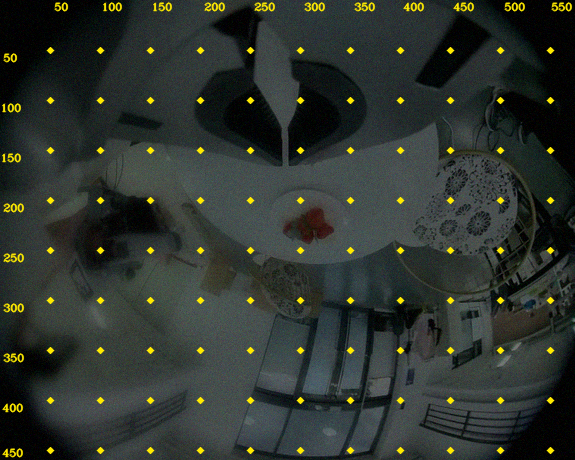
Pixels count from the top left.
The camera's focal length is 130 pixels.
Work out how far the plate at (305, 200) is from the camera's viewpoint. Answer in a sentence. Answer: Along the camera's viewing axis, the plate at (305, 200) is 0.22 m out.
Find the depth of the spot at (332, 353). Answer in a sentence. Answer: The z-distance from the camera to the spot at (332, 353) is 2.51 m.
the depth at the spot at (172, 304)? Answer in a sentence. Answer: The spot at (172, 304) lies at roughly 2.76 m from the camera.
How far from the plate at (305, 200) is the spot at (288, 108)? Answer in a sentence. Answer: The segment joining the spot at (288, 108) and the plate at (305, 200) has a length of 0.14 m.
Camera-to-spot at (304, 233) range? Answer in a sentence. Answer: The photo places the spot at (304, 233) at a depth of 0.25 m.
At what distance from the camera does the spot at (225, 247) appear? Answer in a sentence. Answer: From the lens, the spot at (225, 247) is about 2.44 m away.
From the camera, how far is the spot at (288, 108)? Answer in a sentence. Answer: The spot at (288, 108) sits 0.13 m from the camera.
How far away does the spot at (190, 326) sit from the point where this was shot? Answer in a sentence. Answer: In this image, the depth of the spot at (190, 326) is roughly 2.47 m.
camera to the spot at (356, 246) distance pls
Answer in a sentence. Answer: Measured from the camera, the spot at (356, 246) is 0.29 m away.
